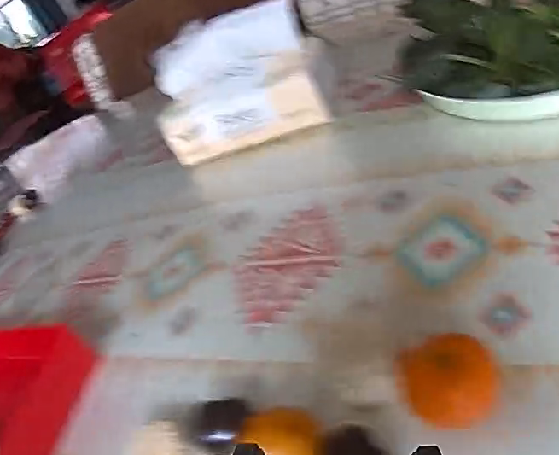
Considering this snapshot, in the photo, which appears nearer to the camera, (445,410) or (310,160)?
(445,410)

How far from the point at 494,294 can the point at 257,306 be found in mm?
131

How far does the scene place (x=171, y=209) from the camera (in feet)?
1.44

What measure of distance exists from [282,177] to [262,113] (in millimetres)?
68

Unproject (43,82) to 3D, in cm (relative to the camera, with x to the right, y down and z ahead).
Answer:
(-178.2, -115.2, 359.2)

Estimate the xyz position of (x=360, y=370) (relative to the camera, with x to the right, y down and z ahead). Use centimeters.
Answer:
(3.6, 6.4, 22.8)

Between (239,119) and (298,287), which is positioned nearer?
(298,287)

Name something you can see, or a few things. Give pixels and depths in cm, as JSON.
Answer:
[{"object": "tissue box", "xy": [247, 110], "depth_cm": 42.8}]

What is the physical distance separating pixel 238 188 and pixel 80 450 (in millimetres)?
227

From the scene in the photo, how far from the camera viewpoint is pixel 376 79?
1.519ft

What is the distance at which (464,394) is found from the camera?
0.553 feet

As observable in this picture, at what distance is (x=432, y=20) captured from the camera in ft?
1.27

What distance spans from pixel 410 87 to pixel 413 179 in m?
0.09

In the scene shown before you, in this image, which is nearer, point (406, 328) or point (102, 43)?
point (406, 328)

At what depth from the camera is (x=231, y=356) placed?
272 mm

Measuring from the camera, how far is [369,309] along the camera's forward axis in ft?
0.83

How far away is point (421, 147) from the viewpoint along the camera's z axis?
0.34 meters

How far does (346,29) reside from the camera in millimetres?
628
